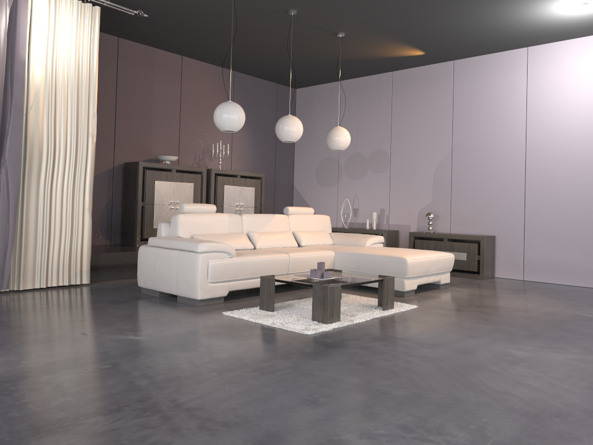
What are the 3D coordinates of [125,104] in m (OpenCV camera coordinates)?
(-2.26, -1.23, 6.76)

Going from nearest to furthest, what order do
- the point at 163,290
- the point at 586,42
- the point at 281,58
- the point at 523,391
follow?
the point at 523,391 < the point at 163,290 < the point at 586,42 < the point at 281,58

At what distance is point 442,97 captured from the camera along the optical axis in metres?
7.38

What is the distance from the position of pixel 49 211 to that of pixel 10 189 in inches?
18.5

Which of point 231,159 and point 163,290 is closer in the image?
point 163,290

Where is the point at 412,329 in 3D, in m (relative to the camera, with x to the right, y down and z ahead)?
(0.82, 0.94, 3.62)

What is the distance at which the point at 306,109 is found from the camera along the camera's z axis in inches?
358

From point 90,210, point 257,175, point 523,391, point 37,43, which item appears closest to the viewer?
point 523,391

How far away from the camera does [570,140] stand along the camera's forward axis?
6.24 meters

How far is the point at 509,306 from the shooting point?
4675mm

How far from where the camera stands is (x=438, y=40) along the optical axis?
6469 millimetres

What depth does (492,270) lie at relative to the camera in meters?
6.68

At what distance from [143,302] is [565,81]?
5.50 m

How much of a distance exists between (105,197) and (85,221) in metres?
1.42

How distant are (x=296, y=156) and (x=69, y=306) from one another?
5661 millimetres

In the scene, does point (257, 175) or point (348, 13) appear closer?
point (348, 13)

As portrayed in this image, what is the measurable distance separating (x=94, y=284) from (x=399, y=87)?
204 inches

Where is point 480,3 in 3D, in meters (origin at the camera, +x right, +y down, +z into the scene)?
(1.90, -1.99, 5.29)

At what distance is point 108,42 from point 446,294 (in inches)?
202

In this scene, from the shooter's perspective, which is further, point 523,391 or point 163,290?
point 163,290

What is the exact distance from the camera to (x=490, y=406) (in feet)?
7.27

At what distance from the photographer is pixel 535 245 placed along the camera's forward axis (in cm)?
646

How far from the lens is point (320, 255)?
17.5 ft
